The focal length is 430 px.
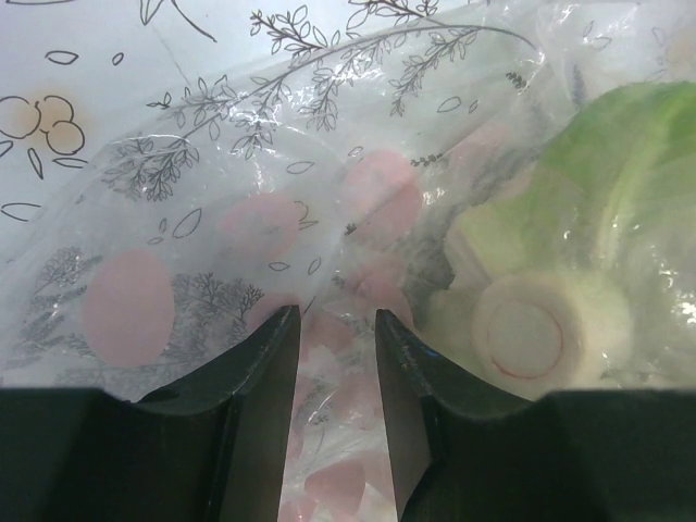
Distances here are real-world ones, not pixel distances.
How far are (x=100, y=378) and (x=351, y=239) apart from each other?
0.093m

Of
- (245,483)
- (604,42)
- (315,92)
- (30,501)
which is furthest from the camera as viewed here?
(604,42)

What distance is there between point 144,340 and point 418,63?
0.119 m

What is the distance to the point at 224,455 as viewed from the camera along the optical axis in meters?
0.056

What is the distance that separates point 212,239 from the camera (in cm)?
12.7

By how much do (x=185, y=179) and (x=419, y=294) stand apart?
0.094m

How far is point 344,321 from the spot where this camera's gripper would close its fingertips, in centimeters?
1.1

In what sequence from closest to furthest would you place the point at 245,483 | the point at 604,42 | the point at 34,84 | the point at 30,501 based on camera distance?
the point at 30,501 < the point at 245,483 < the point at 34,84 < the point at 604,42

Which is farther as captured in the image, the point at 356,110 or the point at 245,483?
the point at 356,110

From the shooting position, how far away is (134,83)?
0.100 m

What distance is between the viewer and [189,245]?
4.91 inches

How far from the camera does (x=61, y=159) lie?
0.334ft

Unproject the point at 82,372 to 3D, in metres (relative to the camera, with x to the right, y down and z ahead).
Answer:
(-0.080, 0.034, 0.132)

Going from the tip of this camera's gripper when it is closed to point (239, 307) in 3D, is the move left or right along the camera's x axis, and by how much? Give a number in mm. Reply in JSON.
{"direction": "left", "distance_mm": 32}

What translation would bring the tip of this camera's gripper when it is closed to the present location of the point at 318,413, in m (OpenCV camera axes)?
(-0.008, 0.045, 0.031)

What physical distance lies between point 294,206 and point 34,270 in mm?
73

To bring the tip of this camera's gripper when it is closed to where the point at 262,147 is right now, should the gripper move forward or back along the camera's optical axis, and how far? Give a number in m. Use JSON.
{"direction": "back", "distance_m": 0.031}

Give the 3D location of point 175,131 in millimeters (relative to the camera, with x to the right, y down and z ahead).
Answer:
(-42, -34, 108)

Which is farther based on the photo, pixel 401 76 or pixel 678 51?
pixel 678 51

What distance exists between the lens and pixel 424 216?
0.491ft

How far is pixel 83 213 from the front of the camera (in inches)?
4.32

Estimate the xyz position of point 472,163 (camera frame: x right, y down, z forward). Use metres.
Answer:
(0.046, -0.035, 0.148)

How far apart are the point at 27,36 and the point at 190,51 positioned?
33 millimetres

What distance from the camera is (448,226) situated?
0.153 meters

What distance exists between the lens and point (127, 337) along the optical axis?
0.432ft

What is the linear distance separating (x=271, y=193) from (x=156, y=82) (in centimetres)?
4.1
